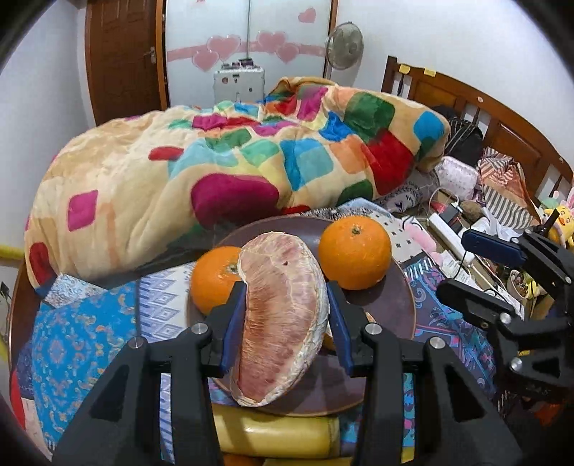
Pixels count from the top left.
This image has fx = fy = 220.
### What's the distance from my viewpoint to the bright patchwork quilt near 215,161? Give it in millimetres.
I'd estimate 384 millimetres.

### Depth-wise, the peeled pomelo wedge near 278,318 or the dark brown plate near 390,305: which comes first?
The peeled pomelo wedge sits closer.

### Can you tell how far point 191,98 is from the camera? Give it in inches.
The camera is 57.7 inches from point 191,98.

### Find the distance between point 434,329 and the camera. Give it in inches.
The camera is 6.5 inches from point 434,329.

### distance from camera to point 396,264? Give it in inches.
I'd estimate 7.8 inches.

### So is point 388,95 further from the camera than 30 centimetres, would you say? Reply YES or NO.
YES

